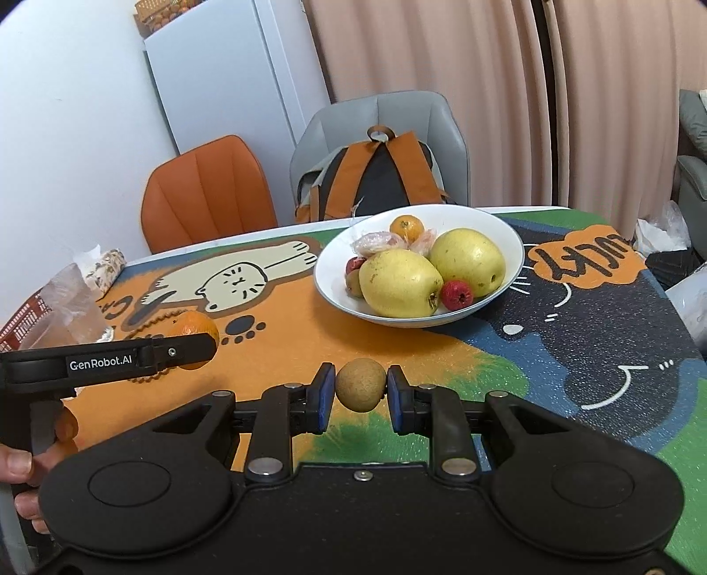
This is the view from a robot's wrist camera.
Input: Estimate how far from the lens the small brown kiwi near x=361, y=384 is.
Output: 125 mm.
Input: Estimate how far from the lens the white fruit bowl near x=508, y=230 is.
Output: 309 mm.
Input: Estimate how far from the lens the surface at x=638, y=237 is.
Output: 1289 mm.
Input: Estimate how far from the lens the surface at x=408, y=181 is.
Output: 667 mm.
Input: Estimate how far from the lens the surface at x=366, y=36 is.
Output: 1110 mm.
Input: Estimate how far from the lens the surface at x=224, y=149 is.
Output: 971 mm.
